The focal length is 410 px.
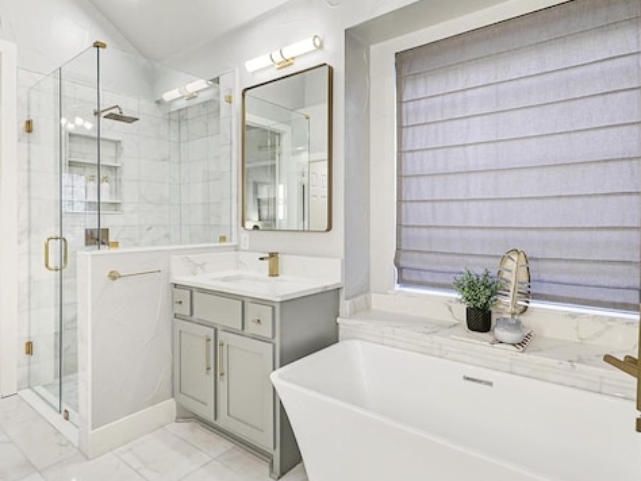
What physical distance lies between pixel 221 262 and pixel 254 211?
1.37 feet

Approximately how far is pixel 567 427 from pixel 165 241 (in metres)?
2.27

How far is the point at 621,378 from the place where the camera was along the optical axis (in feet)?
5.31

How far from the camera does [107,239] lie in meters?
2.31

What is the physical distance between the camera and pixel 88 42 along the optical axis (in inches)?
120

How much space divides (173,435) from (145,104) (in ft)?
6.71

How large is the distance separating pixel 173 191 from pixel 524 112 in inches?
84.3

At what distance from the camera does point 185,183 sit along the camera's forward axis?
2.80m

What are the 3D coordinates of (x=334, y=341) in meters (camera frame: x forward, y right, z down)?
(2.40, 0.07, 0.57)

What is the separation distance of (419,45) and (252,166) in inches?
51.1

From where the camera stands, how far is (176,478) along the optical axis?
1987 millimetres

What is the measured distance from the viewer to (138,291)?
2.32 meters

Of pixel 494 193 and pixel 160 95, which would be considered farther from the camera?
pixel 160 95

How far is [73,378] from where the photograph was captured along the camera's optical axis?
7.89 feet

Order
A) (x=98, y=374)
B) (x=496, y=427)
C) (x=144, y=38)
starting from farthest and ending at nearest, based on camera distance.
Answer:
(x=144, y=38), (x=98, y=374), (x=496, y=427)

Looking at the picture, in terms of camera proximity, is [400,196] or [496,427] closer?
[496,427]

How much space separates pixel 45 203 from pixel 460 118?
277 cm

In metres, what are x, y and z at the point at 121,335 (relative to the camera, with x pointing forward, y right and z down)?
(2.26, -1.11, 0.53)

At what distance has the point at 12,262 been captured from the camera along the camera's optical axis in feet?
8.88

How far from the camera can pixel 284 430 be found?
2.04 m

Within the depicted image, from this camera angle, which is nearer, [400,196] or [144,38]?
[400,196]

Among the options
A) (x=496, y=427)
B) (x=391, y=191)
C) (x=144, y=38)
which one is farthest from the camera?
(x=144, y=38)

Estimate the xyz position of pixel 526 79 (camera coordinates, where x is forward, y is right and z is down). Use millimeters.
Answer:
(2079, 1025, -812)
